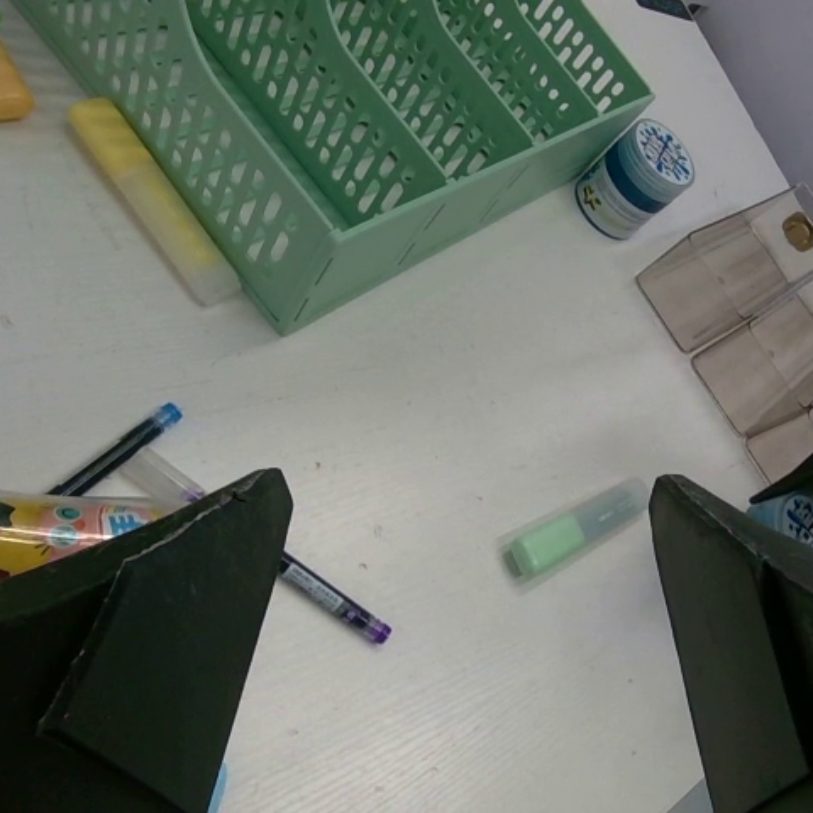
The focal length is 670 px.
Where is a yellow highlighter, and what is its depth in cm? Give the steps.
Position in the image: (151, 199)
Endpoints: (80, 101), (223, 301)
Size in the image = sqrt((223 - 80)^2 + (301 - 101)^2) = 246 px
Real size ≈ 11.9 cm
Distance from the camera = focal length * real size / size in the image = 670 * 11.9 / 246 = 32.4 cm
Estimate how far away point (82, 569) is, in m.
0.089
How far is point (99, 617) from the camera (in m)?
0.081
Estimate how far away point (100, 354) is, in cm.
30.3
